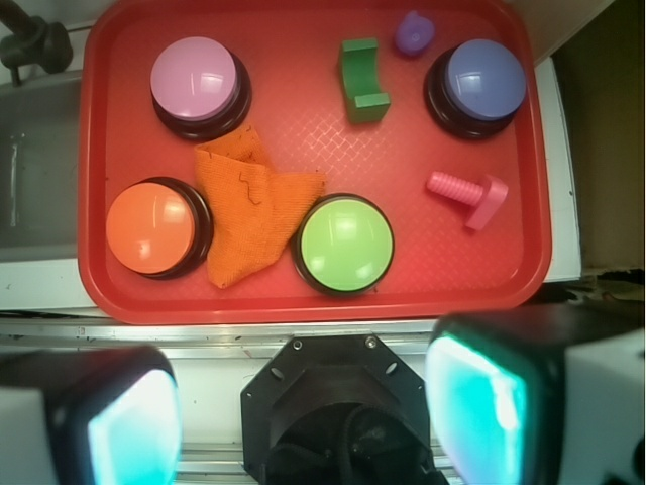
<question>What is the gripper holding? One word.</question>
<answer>Nothing</answer>
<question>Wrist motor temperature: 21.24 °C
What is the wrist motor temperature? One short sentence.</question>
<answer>The wrist motor temperature is 21.24 °C.</answer>
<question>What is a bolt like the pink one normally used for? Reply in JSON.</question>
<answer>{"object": "pink bolt", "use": "fastening parts together"}</answer>
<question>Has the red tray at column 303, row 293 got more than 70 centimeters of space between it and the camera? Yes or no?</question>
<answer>no</answer>
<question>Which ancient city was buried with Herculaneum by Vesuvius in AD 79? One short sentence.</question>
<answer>Pompeii was buried by the eruption along with Herculaneum.</answer>
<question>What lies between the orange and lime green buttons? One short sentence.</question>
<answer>It is an orange cloth.</answer>
